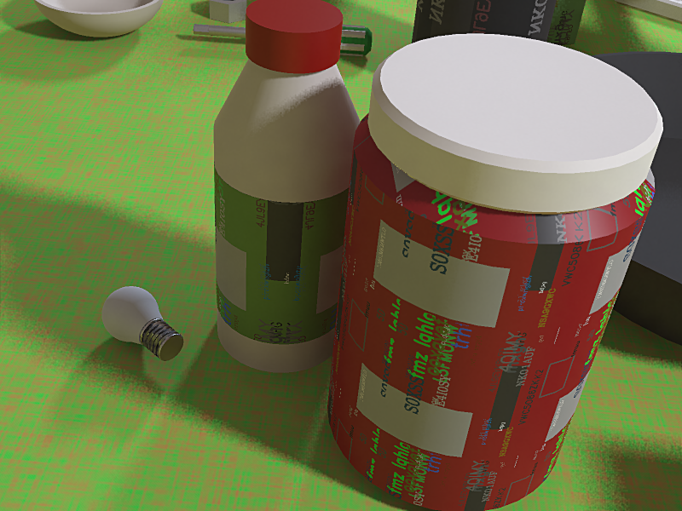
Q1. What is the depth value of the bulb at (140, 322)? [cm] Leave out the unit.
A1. 30.9

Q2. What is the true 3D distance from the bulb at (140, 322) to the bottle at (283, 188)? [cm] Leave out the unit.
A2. 8.5

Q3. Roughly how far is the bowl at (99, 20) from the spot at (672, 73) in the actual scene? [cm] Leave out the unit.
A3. 34.5

